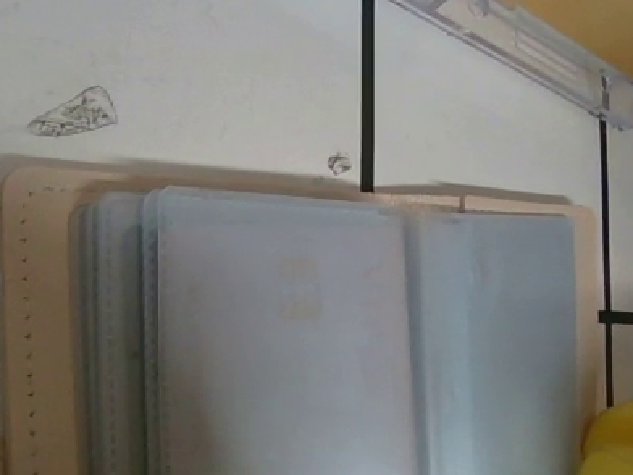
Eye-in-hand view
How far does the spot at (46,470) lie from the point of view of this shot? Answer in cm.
9.4cm
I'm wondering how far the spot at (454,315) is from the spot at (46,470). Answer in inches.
3.6in
